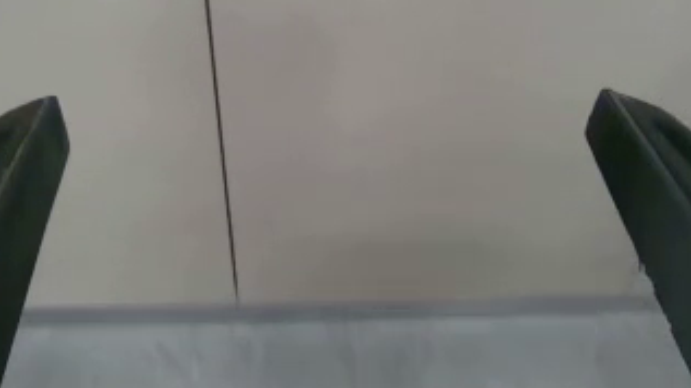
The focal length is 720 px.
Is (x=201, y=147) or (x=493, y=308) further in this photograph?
(x=493, y=308)

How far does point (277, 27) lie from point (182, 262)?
26.2 cm

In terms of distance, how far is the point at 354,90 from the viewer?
502mm

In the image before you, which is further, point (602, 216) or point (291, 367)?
point (291, 367)

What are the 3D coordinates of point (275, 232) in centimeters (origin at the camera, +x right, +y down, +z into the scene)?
(-6.1, 3.2, 60.8)

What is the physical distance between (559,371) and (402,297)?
241mm

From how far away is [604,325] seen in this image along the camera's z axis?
86.9 cm

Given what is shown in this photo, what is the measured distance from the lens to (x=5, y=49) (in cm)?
45.0

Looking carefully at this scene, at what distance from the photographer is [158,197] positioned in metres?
0.565

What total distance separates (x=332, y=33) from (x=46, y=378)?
0.545 metres

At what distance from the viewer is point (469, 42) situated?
1.584 feet

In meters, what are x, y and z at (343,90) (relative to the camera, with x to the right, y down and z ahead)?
(-0.003, -0.074, 0.501)

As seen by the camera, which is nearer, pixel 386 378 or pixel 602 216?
pixel 602 216

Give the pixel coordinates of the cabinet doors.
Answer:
[458,7]

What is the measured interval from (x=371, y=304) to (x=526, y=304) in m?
0.172

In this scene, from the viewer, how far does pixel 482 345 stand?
0.840 meters

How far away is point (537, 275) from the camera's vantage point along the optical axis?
2.259ft

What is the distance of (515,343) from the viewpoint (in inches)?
33.31
